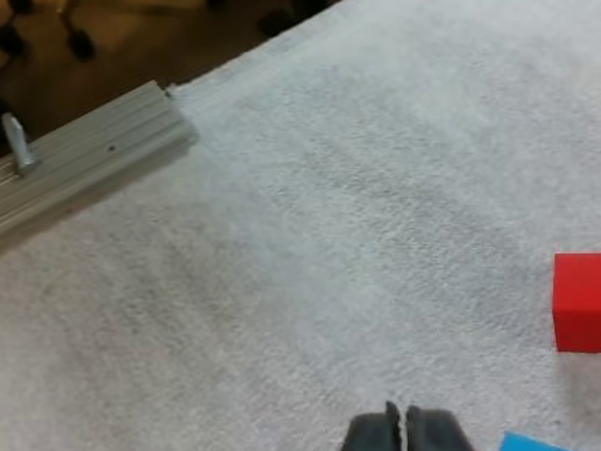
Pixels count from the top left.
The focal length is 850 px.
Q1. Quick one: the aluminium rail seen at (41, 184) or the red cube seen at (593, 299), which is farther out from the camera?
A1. The aluminium rail

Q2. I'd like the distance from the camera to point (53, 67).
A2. 85.6 in

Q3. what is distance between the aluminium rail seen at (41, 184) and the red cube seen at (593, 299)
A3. 16.1 in

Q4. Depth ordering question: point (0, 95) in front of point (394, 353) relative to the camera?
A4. No

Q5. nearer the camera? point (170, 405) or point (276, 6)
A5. Point (170, 405)

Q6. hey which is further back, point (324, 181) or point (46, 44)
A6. Point (46, 44)

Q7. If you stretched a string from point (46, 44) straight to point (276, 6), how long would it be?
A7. 24.1 in

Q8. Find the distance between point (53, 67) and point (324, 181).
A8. 68.7 in

